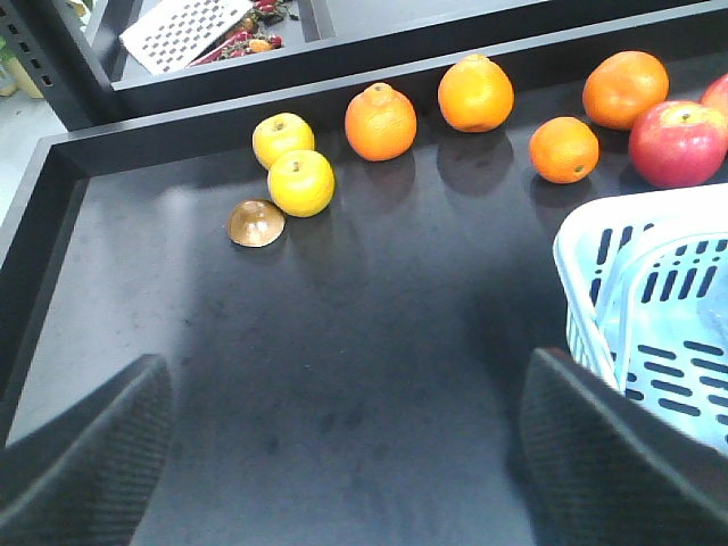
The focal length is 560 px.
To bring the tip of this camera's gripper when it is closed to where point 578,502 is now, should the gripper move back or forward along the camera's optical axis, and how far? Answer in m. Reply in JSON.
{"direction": "back", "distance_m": 0.024}

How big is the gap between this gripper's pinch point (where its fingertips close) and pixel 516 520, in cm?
39.9

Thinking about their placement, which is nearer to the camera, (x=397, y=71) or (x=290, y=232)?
(x=290, y=232)

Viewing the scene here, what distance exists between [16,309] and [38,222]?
0.125 metres

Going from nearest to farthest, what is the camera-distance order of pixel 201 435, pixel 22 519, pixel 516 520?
pixel 22 519 → pixel 516 520 → pixel 201 435

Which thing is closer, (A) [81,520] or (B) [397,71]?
(A) [81,520]

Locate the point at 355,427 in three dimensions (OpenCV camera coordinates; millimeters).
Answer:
(3, 162, 517)

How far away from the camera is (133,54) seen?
3.323 feet

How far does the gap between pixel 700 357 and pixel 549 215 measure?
0.680ft

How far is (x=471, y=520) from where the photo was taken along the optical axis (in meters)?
0.455

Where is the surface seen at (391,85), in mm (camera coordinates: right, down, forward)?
(54, -221, 757)

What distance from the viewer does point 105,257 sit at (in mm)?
712

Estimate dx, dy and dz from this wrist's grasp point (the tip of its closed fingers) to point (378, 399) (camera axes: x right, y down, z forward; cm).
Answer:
(2.5, 11.1, 41.0)

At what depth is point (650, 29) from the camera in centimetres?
73.1

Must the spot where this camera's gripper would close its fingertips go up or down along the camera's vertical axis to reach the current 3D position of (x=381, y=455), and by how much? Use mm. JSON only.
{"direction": "down", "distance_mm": 151}

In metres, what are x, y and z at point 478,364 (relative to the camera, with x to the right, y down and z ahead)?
(0.120, 0.109, 0.537)

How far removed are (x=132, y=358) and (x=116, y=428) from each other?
56.2 centimetres

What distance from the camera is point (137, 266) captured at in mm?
692

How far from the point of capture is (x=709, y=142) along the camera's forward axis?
1.868 ft

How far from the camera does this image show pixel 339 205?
0.704 metres

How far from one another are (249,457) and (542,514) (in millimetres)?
253

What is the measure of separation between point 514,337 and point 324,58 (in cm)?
50.5

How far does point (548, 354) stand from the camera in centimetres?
11.0

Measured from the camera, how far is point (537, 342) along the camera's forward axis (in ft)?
1.782

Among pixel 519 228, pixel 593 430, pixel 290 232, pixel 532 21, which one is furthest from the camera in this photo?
pixel 532 21

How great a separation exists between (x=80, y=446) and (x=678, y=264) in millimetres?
523

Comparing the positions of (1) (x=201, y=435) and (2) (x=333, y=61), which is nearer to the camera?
(1) (x=201, y=435)
